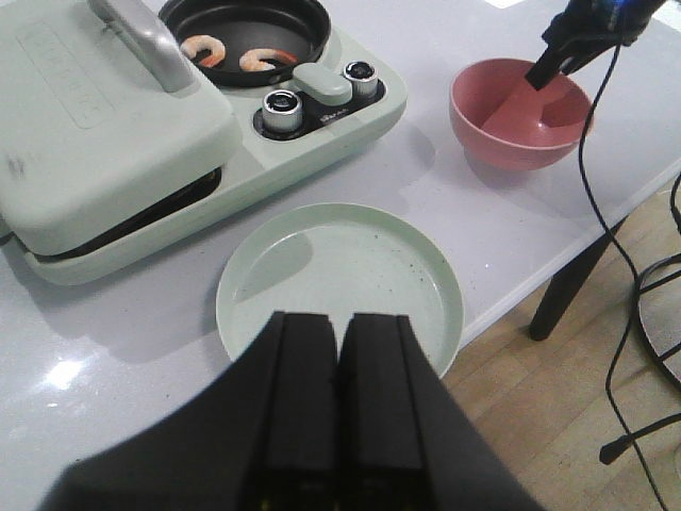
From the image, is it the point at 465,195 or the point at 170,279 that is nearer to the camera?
the point at 170,279

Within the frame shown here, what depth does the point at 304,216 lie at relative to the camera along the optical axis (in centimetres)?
44.2

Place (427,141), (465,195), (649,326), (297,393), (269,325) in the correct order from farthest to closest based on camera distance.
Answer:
(649,326) > (427,141) > (465,195) > (269,325) > (297,393)

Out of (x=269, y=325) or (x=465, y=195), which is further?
(x=465, y=195)

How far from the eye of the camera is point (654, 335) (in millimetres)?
1310

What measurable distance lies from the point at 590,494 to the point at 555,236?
0.873m

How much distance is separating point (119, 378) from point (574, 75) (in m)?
0.580

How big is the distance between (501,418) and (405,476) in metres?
1.215

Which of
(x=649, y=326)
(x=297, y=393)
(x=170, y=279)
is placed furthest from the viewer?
(x=649, y=326)

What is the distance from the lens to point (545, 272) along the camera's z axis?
447mm

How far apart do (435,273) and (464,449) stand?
35.5 centimetres

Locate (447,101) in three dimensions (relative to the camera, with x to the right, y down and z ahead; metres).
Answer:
(0.118, -0.145, 0.584)

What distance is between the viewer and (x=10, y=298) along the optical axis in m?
0.395

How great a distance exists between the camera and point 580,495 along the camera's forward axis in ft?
3.539

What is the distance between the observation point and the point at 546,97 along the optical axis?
53.0 cm

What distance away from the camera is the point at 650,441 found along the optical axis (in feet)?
3.799

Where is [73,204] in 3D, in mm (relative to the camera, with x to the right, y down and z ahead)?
(-167, -17, 328)

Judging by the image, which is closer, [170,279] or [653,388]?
[170,279]

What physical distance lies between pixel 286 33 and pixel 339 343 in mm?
331

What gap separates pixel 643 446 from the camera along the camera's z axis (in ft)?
3.774

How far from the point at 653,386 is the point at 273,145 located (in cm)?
120.8

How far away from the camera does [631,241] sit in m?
1.502

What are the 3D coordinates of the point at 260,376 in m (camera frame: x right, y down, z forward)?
(-0.014, 0.024, 0.087)
